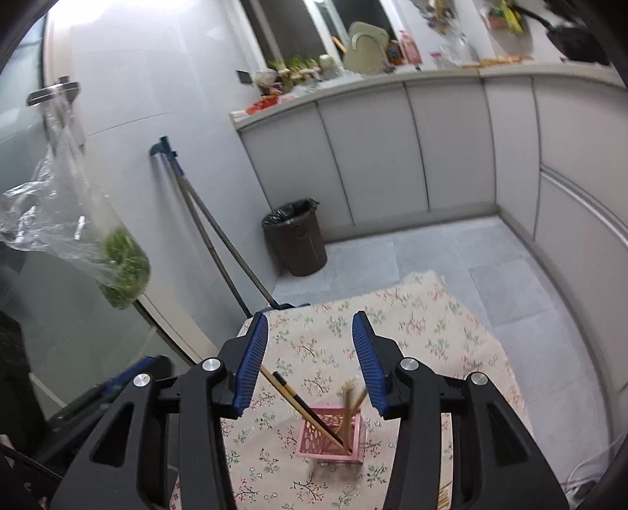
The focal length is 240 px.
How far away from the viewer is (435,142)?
0.902 metres

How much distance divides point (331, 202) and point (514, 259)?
922 mm

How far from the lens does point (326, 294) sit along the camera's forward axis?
1.034m

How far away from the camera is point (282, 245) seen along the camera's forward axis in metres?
1.089

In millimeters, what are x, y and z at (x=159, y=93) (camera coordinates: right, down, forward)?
(-509, -562, 550)

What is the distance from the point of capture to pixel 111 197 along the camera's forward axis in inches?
16.74

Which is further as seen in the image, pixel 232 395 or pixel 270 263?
pixel 270 263

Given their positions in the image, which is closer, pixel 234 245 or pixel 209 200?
pixel 209 200

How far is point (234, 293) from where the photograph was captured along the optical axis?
30.19 inches

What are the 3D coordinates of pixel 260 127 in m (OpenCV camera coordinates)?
(-0.238, -0.627, 1.014)

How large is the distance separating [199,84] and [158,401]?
3.706ft

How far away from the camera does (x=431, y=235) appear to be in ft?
3.598

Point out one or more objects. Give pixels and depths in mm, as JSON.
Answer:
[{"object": "pink perforated plastic basket", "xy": [313, 441], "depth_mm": 266}]

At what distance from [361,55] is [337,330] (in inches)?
55.03

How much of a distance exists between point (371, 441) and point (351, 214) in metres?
1.063

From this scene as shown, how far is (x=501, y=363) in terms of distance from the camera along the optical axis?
0.293 m

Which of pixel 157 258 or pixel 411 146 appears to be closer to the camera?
pixel 157 258

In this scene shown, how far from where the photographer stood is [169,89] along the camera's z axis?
1.949 feet
